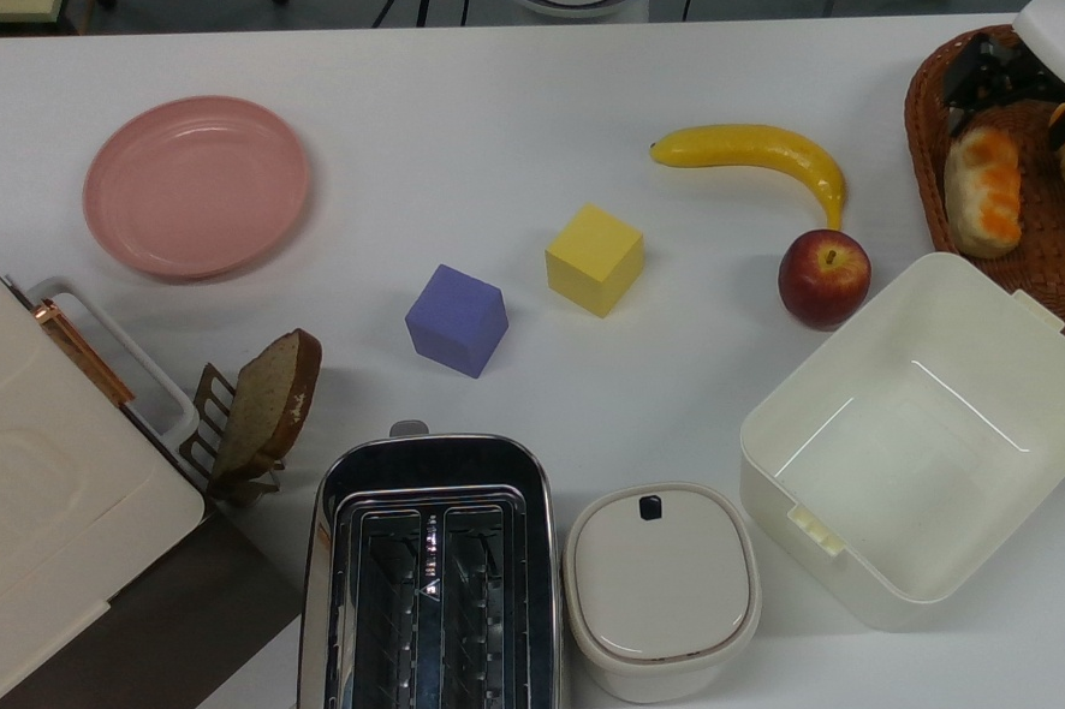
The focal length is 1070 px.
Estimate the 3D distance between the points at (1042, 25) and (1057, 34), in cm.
1.1
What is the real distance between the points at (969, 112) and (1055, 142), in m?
0.092
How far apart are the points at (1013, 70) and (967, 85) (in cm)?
3.6
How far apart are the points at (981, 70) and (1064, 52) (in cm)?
11.5
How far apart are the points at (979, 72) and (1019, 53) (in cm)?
3.1
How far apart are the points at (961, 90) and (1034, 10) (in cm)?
13.5
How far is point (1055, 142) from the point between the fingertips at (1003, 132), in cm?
4.3
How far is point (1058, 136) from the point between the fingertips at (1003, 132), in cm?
4.4
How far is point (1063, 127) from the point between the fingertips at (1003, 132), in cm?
4.7
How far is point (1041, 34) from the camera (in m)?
0.691
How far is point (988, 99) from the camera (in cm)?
83.0
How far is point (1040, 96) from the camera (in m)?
0.827
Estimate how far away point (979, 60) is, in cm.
79.1
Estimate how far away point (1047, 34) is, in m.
0.689
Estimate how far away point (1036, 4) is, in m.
0.691
